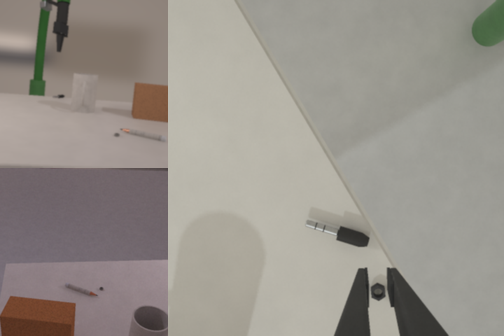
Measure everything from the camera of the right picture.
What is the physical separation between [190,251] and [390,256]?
7.32 inches

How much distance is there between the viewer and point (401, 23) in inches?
41.07

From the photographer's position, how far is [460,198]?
1.09 metres

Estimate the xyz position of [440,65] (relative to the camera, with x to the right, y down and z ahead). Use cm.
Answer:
(28.6, -27.8, 105.0)

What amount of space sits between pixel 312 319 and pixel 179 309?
0.414ft

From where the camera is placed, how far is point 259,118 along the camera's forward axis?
0.34 meters

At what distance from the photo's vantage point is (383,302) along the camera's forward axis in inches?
13.94

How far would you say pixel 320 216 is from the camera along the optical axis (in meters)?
0.35

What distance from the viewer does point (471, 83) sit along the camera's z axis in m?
1.05

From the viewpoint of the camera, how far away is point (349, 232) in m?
0.34

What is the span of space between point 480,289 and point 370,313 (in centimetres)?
88.7

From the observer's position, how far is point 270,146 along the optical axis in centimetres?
34.3

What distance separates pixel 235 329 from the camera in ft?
1.21

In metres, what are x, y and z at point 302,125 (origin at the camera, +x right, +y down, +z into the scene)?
(-0.029, -0.037, 0.338)

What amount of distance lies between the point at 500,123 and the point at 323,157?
86.4 cm

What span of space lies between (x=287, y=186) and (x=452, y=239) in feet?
2.86

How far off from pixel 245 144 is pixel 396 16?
835mm

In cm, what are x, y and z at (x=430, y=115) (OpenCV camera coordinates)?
(26.2, -14.5, 106.9)
